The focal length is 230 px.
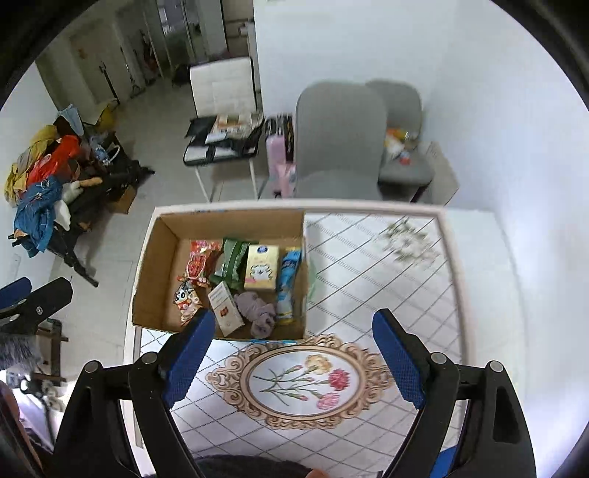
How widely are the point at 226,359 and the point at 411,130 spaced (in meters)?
1.424

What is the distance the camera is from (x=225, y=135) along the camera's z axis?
1.121 m

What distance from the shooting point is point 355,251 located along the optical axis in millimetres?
520

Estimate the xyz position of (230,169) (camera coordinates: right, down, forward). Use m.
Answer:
(-0.475, -0.611, 1.616)

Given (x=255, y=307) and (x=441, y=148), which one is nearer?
(x=255, y=307)

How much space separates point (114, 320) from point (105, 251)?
57.2 centimetres

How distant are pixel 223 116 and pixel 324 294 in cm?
127.3

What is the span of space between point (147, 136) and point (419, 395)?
284.0cm

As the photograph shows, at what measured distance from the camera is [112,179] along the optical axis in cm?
127.7

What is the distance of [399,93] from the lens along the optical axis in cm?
92.7

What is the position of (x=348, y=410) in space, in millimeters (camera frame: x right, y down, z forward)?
(114, 326, 366)

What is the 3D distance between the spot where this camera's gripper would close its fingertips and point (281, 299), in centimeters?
31.6

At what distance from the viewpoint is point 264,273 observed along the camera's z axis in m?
0.441

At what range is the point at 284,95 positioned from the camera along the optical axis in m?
1.075

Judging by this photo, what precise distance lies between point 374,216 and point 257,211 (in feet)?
1.013

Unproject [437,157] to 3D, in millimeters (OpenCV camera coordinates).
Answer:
(786, -500, 968)

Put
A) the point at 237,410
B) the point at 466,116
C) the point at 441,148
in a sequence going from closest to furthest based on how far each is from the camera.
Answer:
the point at 237,410, the point at 466,116, the point at 441,148

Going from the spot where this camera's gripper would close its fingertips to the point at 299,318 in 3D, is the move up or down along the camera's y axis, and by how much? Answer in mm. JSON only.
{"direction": "down", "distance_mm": 102}

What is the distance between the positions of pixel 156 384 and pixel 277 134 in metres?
1.184

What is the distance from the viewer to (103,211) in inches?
58.26

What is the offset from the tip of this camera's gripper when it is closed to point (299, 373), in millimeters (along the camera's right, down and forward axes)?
(14, 210, 276)

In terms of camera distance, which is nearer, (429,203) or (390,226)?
(390,226)

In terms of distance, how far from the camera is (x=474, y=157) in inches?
26.82

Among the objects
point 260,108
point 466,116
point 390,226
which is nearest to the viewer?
point 390,226

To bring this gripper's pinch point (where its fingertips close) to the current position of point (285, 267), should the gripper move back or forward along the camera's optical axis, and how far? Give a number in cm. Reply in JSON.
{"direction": "forward", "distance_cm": 34.6}

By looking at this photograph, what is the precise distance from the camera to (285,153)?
111.1cm

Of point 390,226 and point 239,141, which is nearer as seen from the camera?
point 390,226
